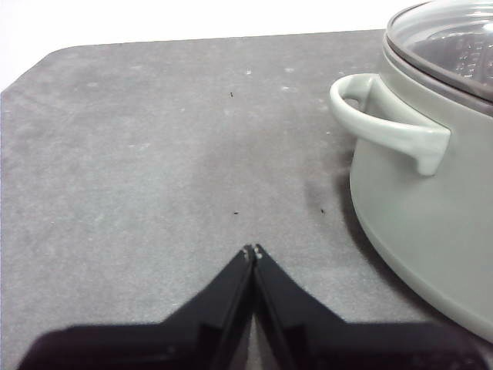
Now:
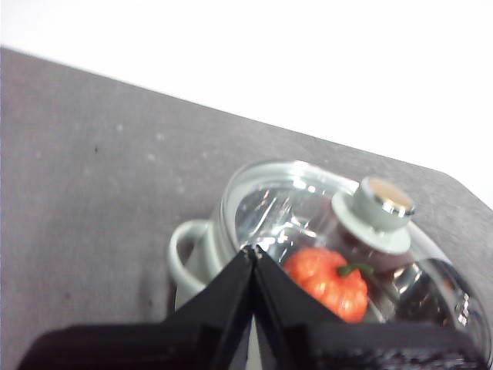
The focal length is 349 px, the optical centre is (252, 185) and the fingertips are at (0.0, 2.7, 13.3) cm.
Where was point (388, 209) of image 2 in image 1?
out of view
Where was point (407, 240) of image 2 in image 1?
out of view
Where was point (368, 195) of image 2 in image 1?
out of view
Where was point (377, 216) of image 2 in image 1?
out of view
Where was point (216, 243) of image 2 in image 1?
[396, 90]
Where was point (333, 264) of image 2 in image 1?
out of view
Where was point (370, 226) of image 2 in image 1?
out of view
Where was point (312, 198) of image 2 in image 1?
out of view
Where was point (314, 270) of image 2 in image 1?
out of view
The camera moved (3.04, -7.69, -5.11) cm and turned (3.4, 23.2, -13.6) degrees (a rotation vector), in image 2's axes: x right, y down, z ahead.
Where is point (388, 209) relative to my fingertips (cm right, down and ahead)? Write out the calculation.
Same point in image 1: out of view, so can't triangulate
Estimated depth ≈ 26.1 cm
Right of the camera = (x − centre x) × depth / focal length = (388 − 252) × 26.1 / 349 = 10.2 cm
Down from the camera = (y − centre y) × depth / focal length = (209 − 185) × 26.1 / 349 = 1.8 cm
Offset = (right, down, depth) − fingertips = (10.2, 1.8, 26.1) − (0.0, 2.7, 13.3) = (10.2, -0.9, 12.8) cm
Is that point where the fingertips would close? no
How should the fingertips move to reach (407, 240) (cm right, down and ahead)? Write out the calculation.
Same point in image 1: out of view, so can't triangulate
Estimated depth ≈ 28.1 cm
Right of the camera = (x − centre x) × depth / focal length = (407 − 252) × 28.1 / 349 = 12.5 cm
Down from the camera = (y − centre y) × depth / focal length = (240 − 185) × 28.1 / 349 = 4.4 cm
Offset = (right, down, depth) − fingertips = (12.5, 4.4, 28.1) − (0.0, 2.7, 13.3) = (12.5, 1.7, 14.8) cm
Is that point where the fingertips would close? no
